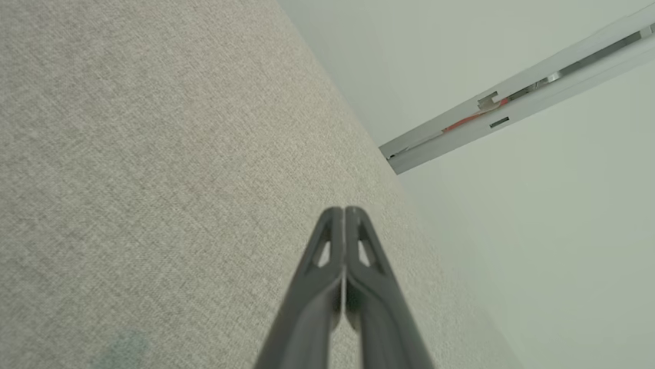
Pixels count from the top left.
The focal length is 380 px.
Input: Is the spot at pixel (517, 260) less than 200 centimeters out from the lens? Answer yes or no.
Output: yes
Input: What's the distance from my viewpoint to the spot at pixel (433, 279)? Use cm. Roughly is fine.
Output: about 40 centimeters
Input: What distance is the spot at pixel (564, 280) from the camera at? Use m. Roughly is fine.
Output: about 0.85 meters
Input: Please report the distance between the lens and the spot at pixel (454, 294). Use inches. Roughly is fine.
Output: about 17 inches
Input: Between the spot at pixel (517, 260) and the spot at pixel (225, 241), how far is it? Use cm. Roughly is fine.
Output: about 82 centimeters
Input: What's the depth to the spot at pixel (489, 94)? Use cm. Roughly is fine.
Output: about 67 centimeters
